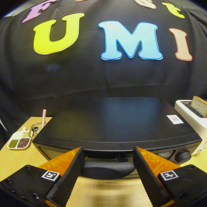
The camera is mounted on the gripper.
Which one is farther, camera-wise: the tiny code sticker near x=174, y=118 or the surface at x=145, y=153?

the tiny code sticker near x=174, y=118

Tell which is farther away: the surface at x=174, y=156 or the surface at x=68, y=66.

the surface at x=68, y=66

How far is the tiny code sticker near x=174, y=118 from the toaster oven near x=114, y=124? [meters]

roughly 0.136 m

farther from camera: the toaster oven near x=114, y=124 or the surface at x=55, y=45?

the surface at x=55, y=45

